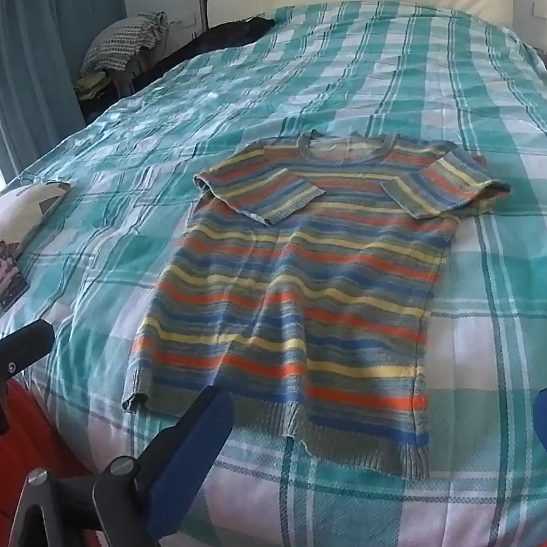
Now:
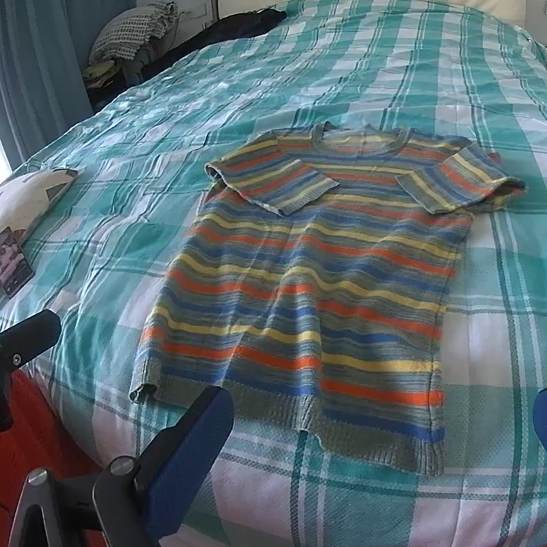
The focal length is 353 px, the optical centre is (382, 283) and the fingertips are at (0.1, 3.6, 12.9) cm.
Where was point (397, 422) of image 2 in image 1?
[382, 427]
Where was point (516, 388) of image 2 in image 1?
[502, 391]
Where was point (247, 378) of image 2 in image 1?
[234, 386]
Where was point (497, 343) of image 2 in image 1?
[482, 346]
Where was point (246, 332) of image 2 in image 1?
[233, 341]
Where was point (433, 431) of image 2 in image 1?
[417, 435]
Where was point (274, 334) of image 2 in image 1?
[260, 343]
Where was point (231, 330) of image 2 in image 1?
[219, 340]
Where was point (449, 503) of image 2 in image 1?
[436, 507]
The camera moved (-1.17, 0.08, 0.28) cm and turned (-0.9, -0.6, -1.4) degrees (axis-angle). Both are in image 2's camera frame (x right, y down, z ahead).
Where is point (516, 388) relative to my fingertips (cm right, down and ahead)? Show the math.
Same point in image 1: (502, 391)
Lens distortion: too large to triangulate
Estimated depth ≈ 28.1 cm
Right of the camera ≈ 11.7 cm
Down from the camera ≈ 9.1 cm
From the fingertips = (right, down, depth) - fingertips = (11.7, 9.1, 28.1) - (0.1, 3.6, 12.9) = (11.6, 5.5, 15.2) cm
Between the fingers? no
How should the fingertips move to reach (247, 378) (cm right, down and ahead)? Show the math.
Same point in image 1: (234, 386)
Lens distortion: too large to triangulate
Estimated depth ≈ 27.8 cm
Right of the camera ≈ -11.6 cm
Down from the camera ≈ 8.1 cm
From the fingertips = (right, down, depth) - fingertips = (-11.6, 8.1, 27.8) - (0.1, 3.6, 12.9) = (-11.7, 4.5, 14.9) cm
Between the fingers? no
